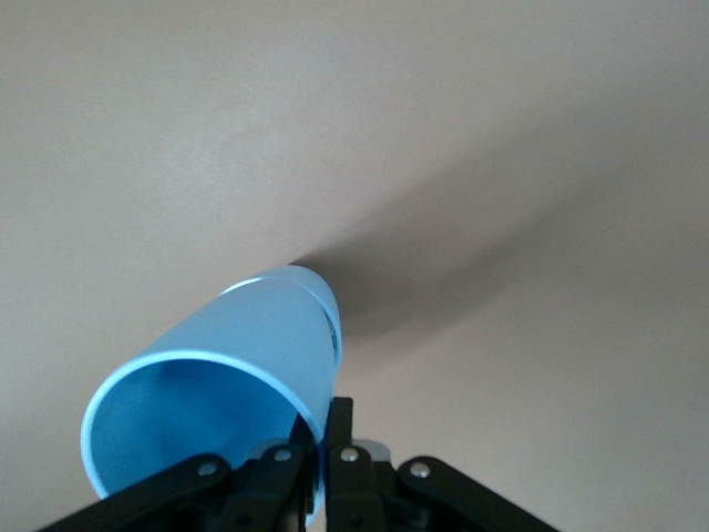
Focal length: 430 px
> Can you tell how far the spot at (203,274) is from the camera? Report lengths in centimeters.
About 33.5 centimeters.
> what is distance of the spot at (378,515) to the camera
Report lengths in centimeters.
About 8.8 centimeters.
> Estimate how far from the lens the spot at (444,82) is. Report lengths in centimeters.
About 29.8 centimeters.
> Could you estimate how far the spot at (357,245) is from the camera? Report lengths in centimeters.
About 32.6 centimeters.
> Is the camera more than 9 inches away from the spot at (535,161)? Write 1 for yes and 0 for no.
1
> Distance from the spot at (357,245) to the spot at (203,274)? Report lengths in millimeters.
About 123 millimeters.
